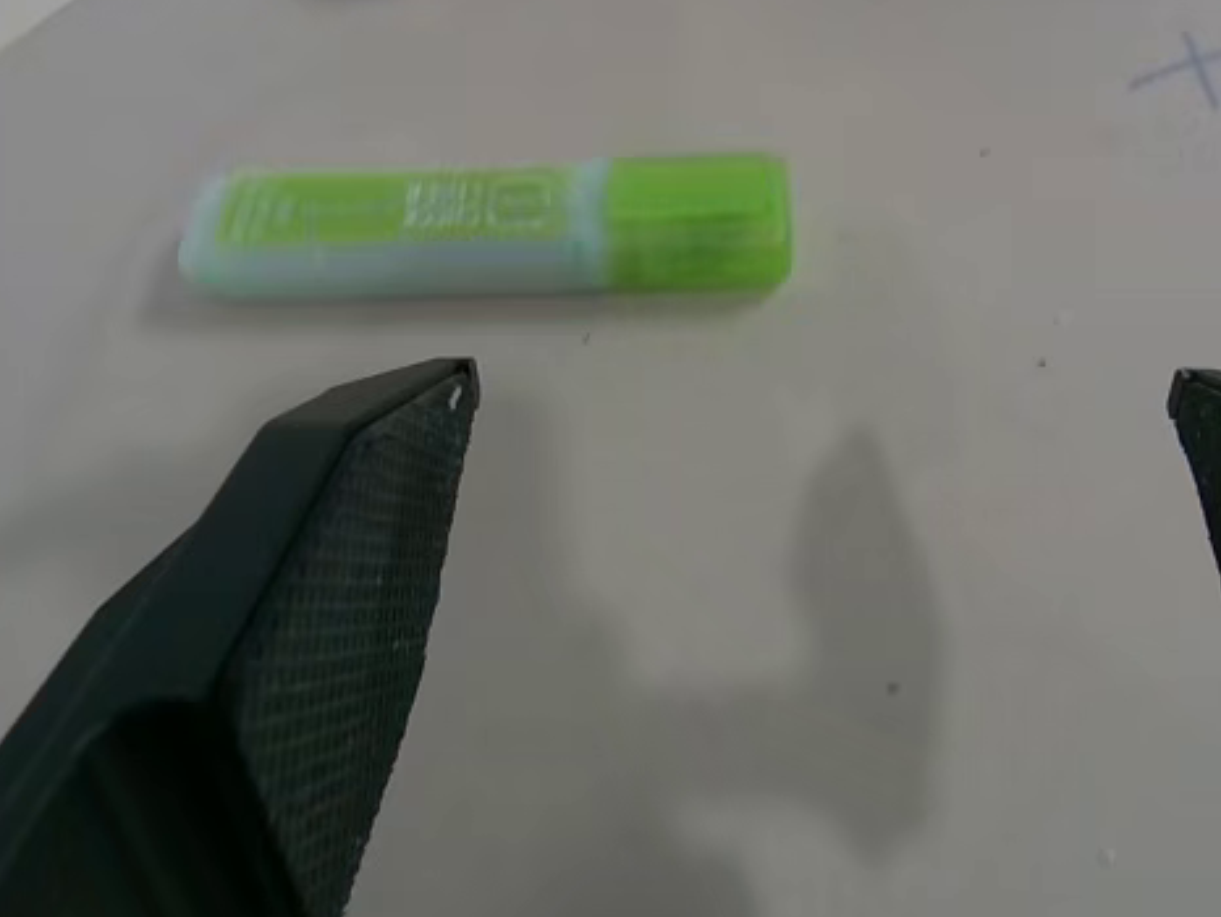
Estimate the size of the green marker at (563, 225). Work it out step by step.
Physical span: about 10.3 cm
Opposite edges: (186, 233), (789, 221)
Span in the image = sqrt((789 - 186)^2 + (233 - 221)^2) = 603 px
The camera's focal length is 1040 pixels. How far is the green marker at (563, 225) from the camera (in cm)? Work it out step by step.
Depth = focal length * physical span / span in the image = 1040 * 10.3 / 603 = 17.8 cm
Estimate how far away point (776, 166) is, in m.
0.178
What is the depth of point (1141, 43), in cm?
21.4
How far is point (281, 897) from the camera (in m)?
0.063
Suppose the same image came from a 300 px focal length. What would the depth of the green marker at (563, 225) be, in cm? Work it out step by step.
Depth = focal length * physical span / span in the image = 300 * 10.3 / 603 = 5.1 cm
